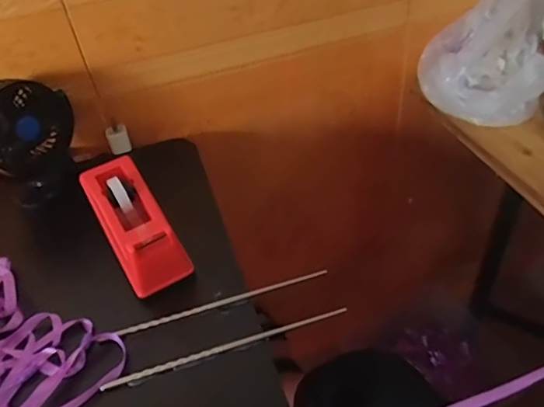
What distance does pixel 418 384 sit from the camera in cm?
58.5

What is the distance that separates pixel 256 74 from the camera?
2.339 feet

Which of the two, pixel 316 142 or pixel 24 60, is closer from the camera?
pixel 24 60

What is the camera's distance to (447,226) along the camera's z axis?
115.4cm

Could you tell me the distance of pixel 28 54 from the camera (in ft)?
1.941

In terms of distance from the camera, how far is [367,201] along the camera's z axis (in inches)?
38.02

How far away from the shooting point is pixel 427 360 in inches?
45.80

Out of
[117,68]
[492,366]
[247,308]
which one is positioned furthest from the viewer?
[492,366]

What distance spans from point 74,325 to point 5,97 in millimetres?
276

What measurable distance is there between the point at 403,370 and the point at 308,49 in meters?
0.442

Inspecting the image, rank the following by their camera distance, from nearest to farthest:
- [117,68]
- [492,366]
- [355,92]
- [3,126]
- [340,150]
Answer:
[3,126] → [117,68] → [355,92] → [340,150] → [492,366]

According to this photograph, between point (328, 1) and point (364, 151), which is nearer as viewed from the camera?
point (328, 1)

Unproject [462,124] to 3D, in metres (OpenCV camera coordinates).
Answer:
(0.268, -0.111, 0.704)

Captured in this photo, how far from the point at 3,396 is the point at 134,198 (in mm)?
211

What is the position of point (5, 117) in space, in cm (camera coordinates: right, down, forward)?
(-30.2, -9.7, 56.8)

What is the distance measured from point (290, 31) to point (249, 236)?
0.378m

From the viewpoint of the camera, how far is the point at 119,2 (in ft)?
1.935

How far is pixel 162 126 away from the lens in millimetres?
704

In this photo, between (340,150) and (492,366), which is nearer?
(340,150)

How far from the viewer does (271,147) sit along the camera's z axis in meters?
0.833

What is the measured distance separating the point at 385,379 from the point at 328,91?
1.394 ft

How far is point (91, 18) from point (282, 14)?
0.806 ft

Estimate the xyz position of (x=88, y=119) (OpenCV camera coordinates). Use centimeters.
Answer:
(-24.2, -11.2, 66.3)
